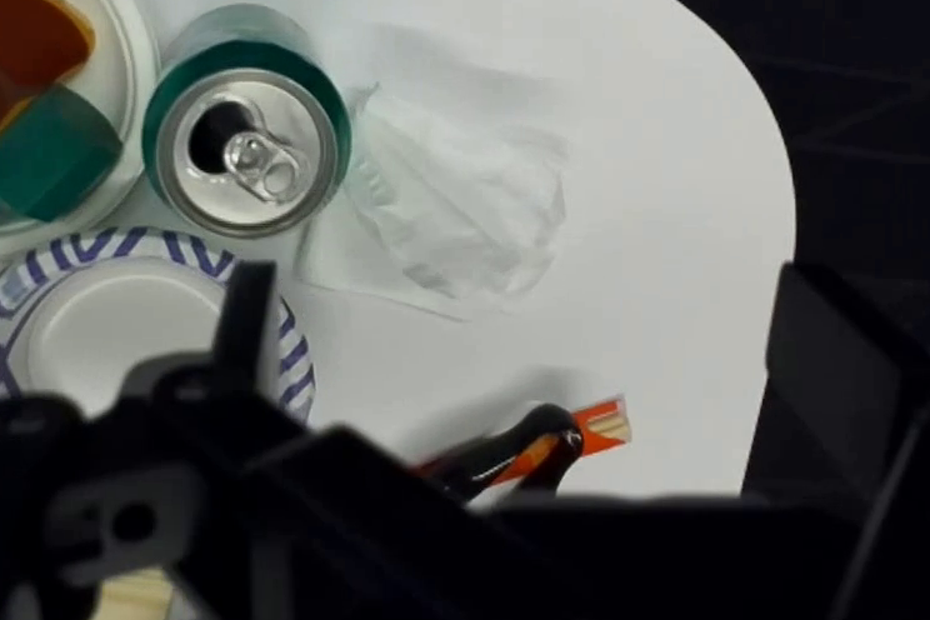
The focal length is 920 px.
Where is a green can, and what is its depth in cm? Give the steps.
Position in the image: (245, 124)
Endpoints: (149, 176), (326, 77)
Size in pixels = √((326 − 149)² + (176 − 77)²) = 203 px
True size ≈ 6.1 cm
Distance from the camera = focal length × true size / size in pixels = 920 × 6.1 / 203 = 27.6 cm
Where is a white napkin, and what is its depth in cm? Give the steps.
Position in the image: (434, 230)
Endpoints: (408, 304), (491, 69)
Size in pixels = √((491 − 408)² + (304 − 69)²) = 249 px
True size ≈ 11.5 cm
Distance from the camera = focal length × true size / size in pixels = 920 × 11.5 / 249 = 42.5 cm
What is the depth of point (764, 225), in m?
0.45
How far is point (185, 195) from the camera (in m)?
0.28
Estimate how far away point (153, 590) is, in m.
0.45
